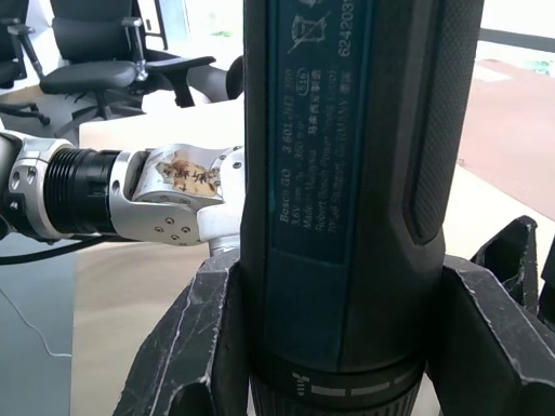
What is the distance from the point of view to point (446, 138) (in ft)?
0.201

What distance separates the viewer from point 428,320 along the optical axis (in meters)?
0.077

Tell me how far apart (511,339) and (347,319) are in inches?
0.95

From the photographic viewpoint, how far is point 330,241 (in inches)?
2.52

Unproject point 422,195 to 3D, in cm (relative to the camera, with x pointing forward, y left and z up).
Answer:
(6.2, -2.2, 0.2)

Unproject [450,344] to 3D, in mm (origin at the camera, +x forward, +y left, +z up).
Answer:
(73, -31, -24)

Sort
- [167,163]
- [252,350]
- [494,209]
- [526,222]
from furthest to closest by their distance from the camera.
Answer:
[494,209] > [167,163] > [526,222] > [252,350]

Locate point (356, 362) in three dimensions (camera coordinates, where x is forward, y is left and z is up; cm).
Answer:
(7.2, -1.4, -2.7)

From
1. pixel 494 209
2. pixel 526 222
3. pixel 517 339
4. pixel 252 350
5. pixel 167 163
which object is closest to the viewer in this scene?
pixel 517 339

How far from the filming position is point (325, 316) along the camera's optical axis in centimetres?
6.9

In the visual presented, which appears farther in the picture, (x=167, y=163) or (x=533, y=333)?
(x=167, y=163)

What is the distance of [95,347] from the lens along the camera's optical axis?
0.904ft

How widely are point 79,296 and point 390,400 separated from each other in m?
0.294

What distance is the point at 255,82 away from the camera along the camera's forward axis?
0.209 ft

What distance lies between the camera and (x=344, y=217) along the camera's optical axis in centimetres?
6.2

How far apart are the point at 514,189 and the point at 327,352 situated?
0.418 meters

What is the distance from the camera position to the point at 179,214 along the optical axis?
26.7 centimetres

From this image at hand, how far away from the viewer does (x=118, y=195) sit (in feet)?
0.856

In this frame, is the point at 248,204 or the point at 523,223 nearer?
the point at 248,204

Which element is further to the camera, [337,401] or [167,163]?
[167,163]

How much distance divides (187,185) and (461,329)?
0.714 ft

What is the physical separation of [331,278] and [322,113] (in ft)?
0.083
